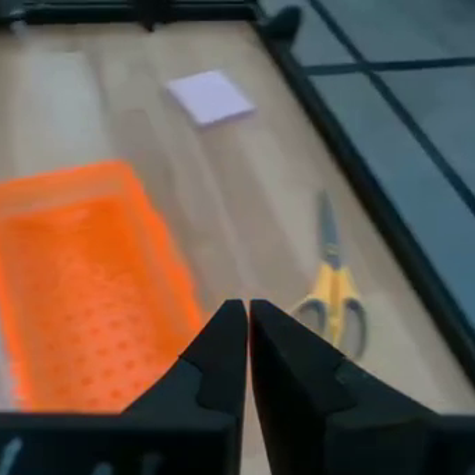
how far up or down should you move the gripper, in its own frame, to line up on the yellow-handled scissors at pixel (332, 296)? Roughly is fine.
down 13 centimeters
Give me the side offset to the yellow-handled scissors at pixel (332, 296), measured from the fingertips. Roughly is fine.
right 11 centimeters
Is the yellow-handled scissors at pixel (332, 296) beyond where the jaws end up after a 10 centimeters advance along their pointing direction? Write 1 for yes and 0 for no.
1
